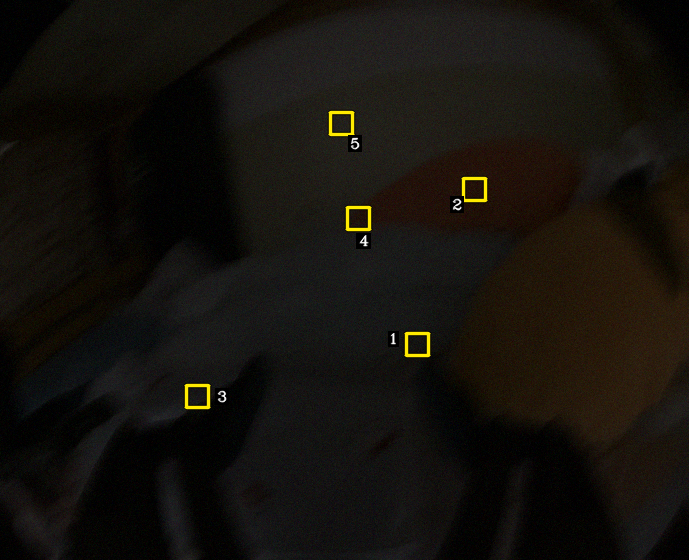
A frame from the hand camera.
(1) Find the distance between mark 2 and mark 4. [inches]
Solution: 10.2 inches
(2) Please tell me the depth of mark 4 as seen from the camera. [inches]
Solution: 22.6 inches
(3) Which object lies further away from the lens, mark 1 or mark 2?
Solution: mark 2
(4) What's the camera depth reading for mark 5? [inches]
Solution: 24.4 inches
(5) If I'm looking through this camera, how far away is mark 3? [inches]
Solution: 7.3 inches
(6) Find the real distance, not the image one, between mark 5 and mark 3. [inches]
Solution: 27.6 inches
